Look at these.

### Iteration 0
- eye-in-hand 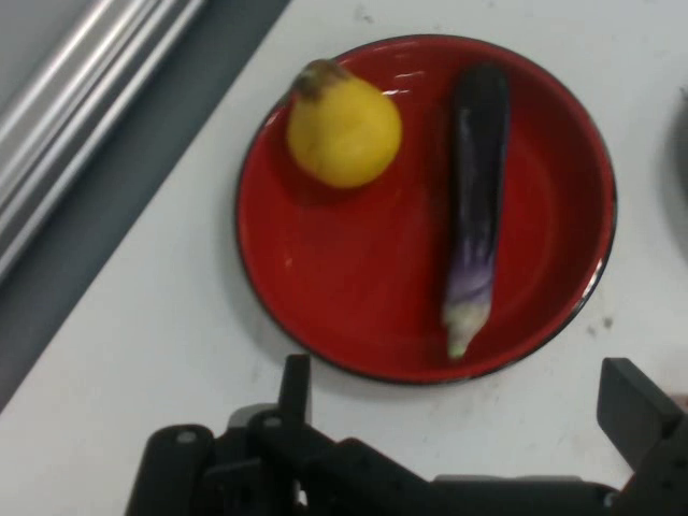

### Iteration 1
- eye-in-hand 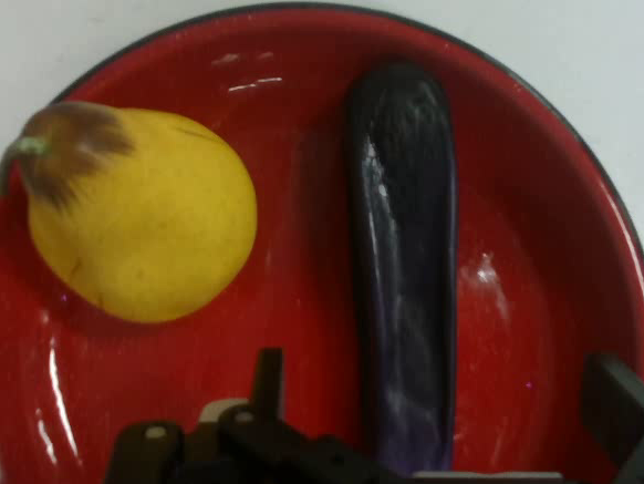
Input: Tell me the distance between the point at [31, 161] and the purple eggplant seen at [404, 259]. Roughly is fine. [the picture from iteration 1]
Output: Straight line: 122 mm.
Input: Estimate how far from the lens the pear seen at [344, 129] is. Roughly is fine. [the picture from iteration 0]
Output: That's 409 mm.

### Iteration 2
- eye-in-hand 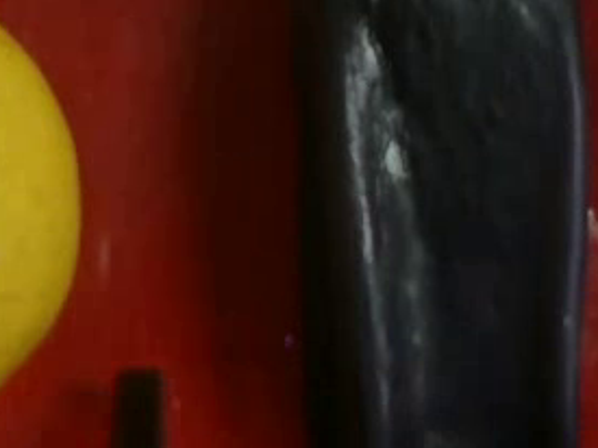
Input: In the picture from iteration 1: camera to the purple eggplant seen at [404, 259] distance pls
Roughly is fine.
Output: Close to 233 mm.

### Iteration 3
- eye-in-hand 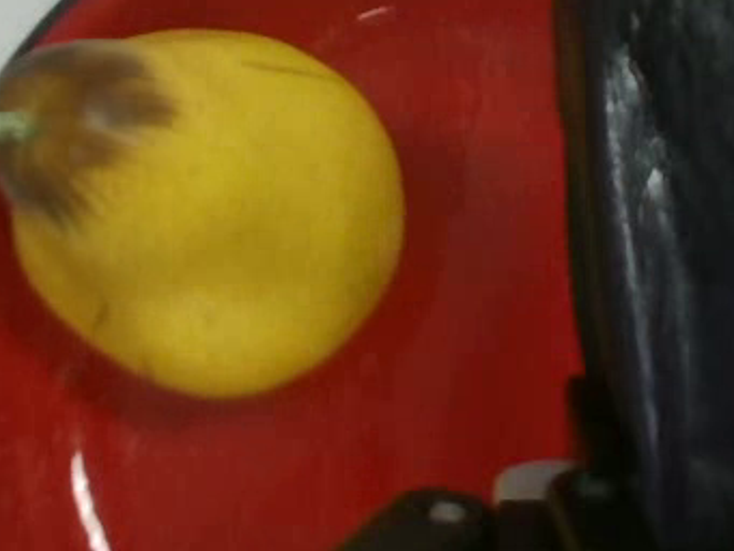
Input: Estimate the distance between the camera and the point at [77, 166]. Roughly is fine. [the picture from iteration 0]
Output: 483 mm or so.
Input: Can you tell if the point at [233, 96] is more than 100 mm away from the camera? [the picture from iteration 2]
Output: yes
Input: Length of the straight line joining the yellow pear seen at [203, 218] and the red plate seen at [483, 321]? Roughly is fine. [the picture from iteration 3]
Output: Best guess: 81 mm.
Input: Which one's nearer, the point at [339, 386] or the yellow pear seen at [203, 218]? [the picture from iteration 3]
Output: It looks like the yellow pear seen at [203, 218] is nearer.
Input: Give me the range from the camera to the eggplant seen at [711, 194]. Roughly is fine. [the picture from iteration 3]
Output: Looks like 144 mm.
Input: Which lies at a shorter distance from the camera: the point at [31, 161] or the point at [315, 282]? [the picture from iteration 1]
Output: The point at [31, 161] is closer to the camera.
